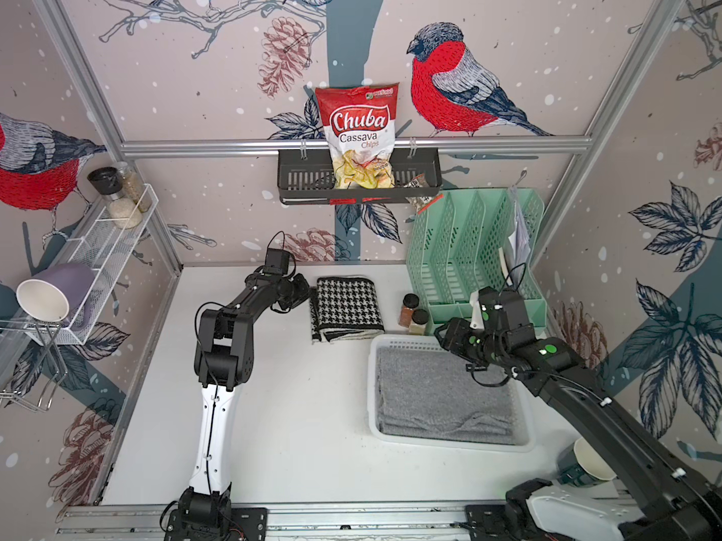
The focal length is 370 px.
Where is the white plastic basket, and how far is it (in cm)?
(374, 419), 80.5 cm
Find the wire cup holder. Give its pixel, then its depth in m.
(19, 362), 0.680 m
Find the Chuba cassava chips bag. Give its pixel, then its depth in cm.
(361, 153), 86.6 cm
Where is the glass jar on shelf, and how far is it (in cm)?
(132, 183), 86.2 cm
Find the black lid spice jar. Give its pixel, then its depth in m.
(125, 213), 0.845 m
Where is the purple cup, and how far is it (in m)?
(53, 295), 0.619 m
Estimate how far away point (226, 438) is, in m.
0.661
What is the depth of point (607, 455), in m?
0.516
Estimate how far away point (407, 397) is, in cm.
83.4
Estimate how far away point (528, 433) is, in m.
0.779
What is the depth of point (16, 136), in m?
0.679
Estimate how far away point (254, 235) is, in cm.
120.8
